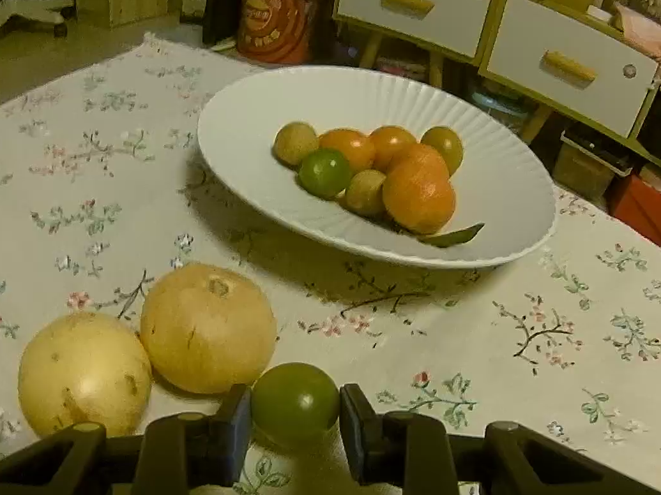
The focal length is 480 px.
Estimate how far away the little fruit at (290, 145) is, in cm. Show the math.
Physical span: about 2.7 cm
Opposite edges: (277, 158), (311, 127)
Apparent span = sqrt((311 - 277)^2 + (158 - 127)^2) = 46 px
Distance from the camera = focal length * physical span / apparent span = 480 * 2.7 / 46 = 28.2 cm
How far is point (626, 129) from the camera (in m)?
0.812
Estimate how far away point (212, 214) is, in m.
0.257
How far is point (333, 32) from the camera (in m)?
1.180
